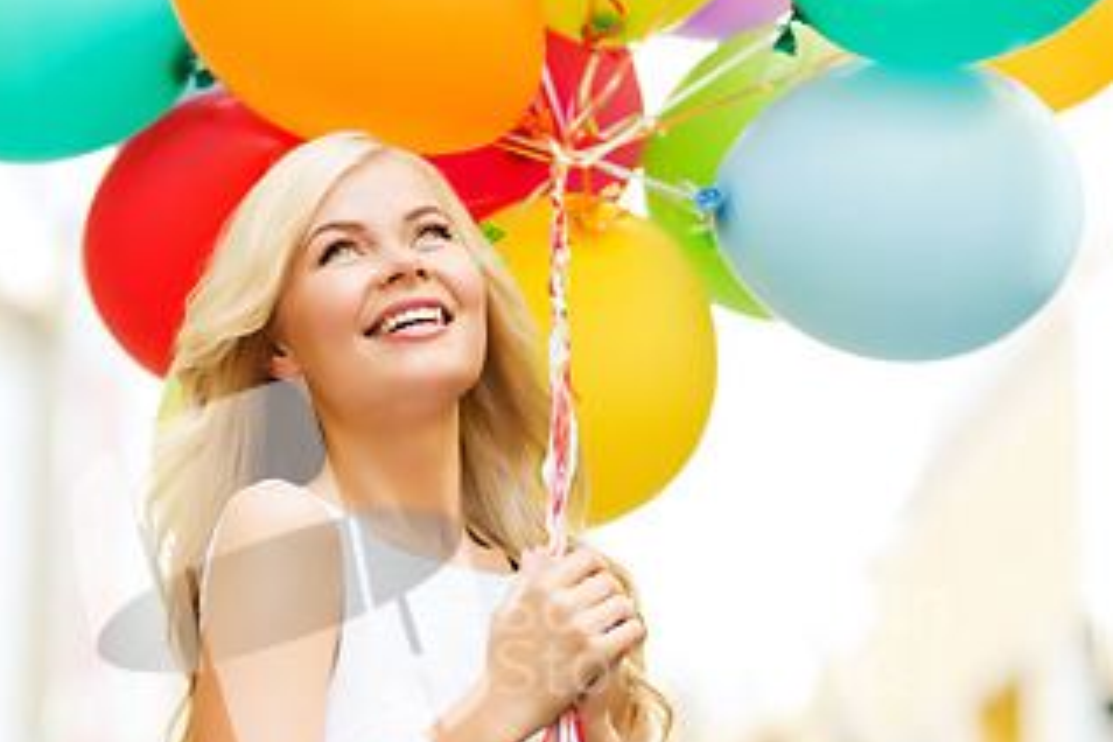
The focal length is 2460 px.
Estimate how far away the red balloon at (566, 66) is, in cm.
285.0
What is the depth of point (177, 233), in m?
2.811
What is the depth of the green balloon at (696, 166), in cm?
298.8
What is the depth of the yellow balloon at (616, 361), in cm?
283.0
